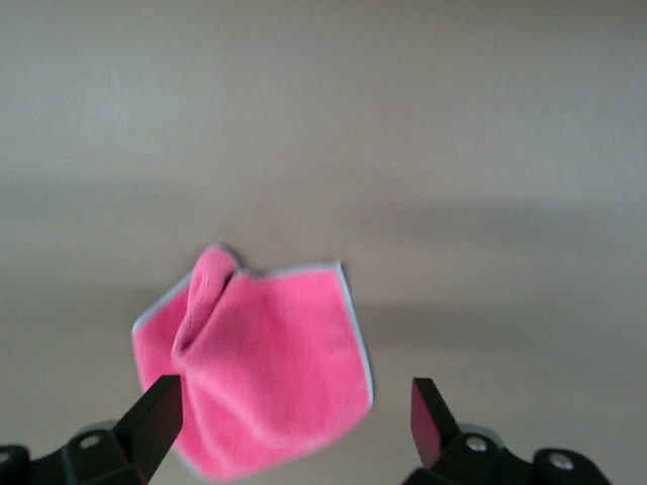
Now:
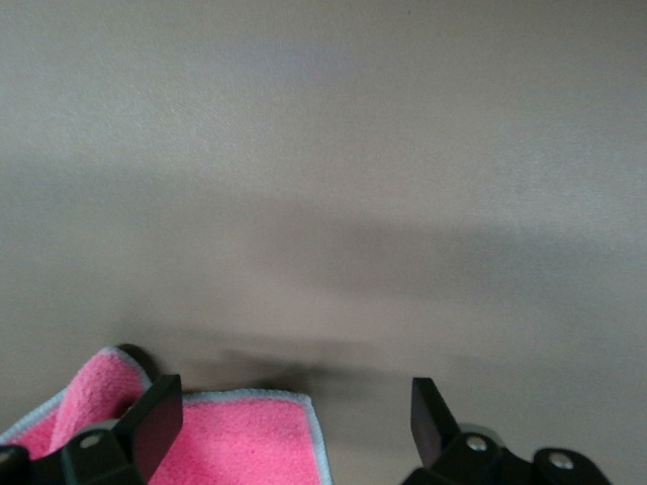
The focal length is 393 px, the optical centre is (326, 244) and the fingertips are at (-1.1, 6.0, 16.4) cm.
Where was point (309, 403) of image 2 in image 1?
[339, 268]
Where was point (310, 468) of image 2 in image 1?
[343, 313]
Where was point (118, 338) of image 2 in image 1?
[217, 239]
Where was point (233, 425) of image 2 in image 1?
[292, 291]
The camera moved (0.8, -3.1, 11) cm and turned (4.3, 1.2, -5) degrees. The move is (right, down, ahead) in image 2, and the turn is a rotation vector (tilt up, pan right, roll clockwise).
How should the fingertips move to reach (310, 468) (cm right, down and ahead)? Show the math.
Match in image 1: (343, 313)
Lens distortion: small
With the camera's turn undone = (343, 313) rotated by (-4.3, -1.2, 5) degrees = (328, 345)
Disparity in y = 345 - 468 = -123 px
Pixels from centre = 345 - 244 = 101 px
Depth = (focal length * move down - pixels from centre * move ahead) / disparity = (393 * (-3.1) - 101 * 11) / (-123) = (-1218.3 - 1111) / (-123) = -2329.3 / (-123) = 18.9 cm
Right of the camera = (x - centre x) * depth / focal length = (310 - 326) * 18.9 / 393 = -0.8 cm
Down from the camera = (y - centre y) * depth / focal length = (468 - 244) * 18.9 / 393 = 10.8 cm
Offset = (right, down, depth) - fingertips = (-0.8, 10.8, 18.9) - (-1.1, 6.0, 16.4) = (0.3, 4.8, 2.5) cm
Would closing now pinch that exact spot? no
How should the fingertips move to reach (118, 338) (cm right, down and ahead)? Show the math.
Match in image 1: (217, 239)
Lens distortion: small
With the camera's turn undone = (217, 239) rotated by (-4.3, -1.2, 5) degrees = (208, 259)
Disparity in x = 208 - 118 = 90 px
Pixels from centre = 208 - 326 = -118 px
Depth = (focal length * move right - pixels from centre * move ahead) / disparity = (393 * 0.8 - (-118) * 11) / 90 = (314.4 - (-1298)) / 90 = 1612.4 / 90 = 17.9 cm
Right of the camera ≈ -9.6 cm
Down from the camera ≈ 4.4 cm
Offset = (right, down, depth) - fingertips = (-9.6, 4.4, 17.9) - (-1.1, 6.0, 16.4) = (-8.5, -1.6, 1.5) cm
Would closing now pinch that exact spot? no
